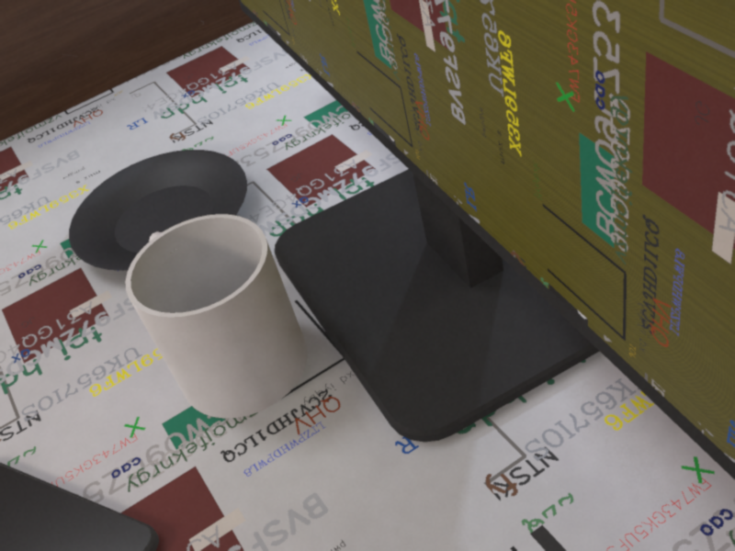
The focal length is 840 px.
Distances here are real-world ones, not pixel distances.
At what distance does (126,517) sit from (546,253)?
0.882 feet

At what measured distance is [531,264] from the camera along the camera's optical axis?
0.40 m

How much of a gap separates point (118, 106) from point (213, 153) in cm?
18.0

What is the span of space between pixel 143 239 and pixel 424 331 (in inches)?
9.98

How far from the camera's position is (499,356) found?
1.597 feet

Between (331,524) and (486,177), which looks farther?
(331,524)

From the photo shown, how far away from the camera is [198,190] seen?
67.7cm

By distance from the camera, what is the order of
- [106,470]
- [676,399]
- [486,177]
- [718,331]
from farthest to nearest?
[106,470], [486,177], [676,399], [718,331]

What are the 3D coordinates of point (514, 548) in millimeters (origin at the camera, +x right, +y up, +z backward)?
(72, -134, -412)

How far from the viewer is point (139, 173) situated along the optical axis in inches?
27.40

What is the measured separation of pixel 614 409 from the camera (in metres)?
0.46

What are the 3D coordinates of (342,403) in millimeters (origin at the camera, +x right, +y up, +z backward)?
(-15, -76, -498)

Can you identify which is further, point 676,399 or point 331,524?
point 331,524

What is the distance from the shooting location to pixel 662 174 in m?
0.27

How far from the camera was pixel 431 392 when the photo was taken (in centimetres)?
47.8

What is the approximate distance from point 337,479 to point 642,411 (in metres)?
0.17

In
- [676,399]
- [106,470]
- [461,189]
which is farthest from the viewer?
[106,470]

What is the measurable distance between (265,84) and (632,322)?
0.53 metres

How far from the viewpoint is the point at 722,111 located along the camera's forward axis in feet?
0.76

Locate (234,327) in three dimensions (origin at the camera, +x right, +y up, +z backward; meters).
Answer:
(-0.072, -0.028, -0.459)

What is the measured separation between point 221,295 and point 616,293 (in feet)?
0.94

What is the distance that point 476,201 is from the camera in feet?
1.40

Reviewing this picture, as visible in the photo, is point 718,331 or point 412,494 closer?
point 718,331
